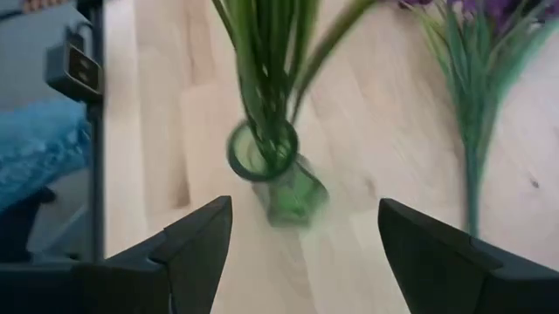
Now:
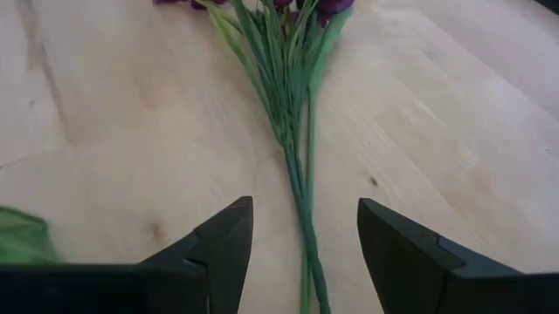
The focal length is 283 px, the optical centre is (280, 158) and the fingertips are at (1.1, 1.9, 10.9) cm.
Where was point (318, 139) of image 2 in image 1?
[495, 144]
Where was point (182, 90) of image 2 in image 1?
[388, 86]
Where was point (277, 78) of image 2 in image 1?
[472, 89]
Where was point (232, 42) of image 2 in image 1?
[441, 58]
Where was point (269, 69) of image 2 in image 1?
[466, 80]
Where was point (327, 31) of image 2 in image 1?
[529, 43]
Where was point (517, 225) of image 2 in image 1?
out of view
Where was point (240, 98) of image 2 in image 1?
[433, 98]
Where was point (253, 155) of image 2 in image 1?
[437, 146]
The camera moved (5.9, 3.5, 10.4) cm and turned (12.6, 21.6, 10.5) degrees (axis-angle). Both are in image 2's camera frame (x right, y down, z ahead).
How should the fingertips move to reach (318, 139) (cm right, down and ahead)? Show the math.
In image 1: (495, 144)
Lens distortion: small
Corrected for the turn = (495, 144) rotated by (-12.6, -21.6, -10.5) degrees = (360, 180)
Parallax in x = 360 - 318 = 42 px
Pixels from centre = 360 - 280 = 80 px
Depth = (focal length * move right - pixels from centre * move ahead) / parallax = (283 * 5.9 - 80 * 10.4) / 42 = (1669.7 - 832) / 42 = 837.7 / 42 = 19.9 cm
Right of the camera = (x - centre x) * depth / focal length = (318 - 280) * 19.9 / 283 = 2.7 cm
Down from the camera = (y - centre y) * depth / focal length = (139 - 158) * 19.9 / 283 = -1.3 cm
Offset = (right, down, depth) - fingertips = (2.7, -1.3, 19.9) - (1.1, 1.9, 10.9) = (1.6, -3.2, 9.0) cm
Between the fingers? no
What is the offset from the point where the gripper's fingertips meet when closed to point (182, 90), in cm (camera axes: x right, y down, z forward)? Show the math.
In image 1: (388, 86)
Lens distortion: small
Corrected for the turn = (388, 86) rotated by (-12.6, -21.6, -10.5) degrees = (267, 145)
Parallax in x = 267 - 182 = 85 px
Pixels from centre = 267 - 280 = -13 px
Depth = (focal length * move right - pixels from centre * move ahead) / parallax = (283 * 5.9 - (-13) * 10.4) / 85 = (1669.7 - (-135.2)) / 85 = 1804.9 / 85 = 21.2 cm
Right of the camera = (x - centre x) * depth / focal length = (182 - 280) * 21.2 / 283 = -7.3 cm
Down from the camera = (y - centre y) * depth / focal length = (90 - 158) * 21.2 / 283 = -5.1 cm
Offset = (right, down, depth) - fingertips = (-7.3, -5.1, 21.2) - (1.1, 1.9, 10.9) = (-8.4, -7.0, 10.3) cm
Between the fingers? no
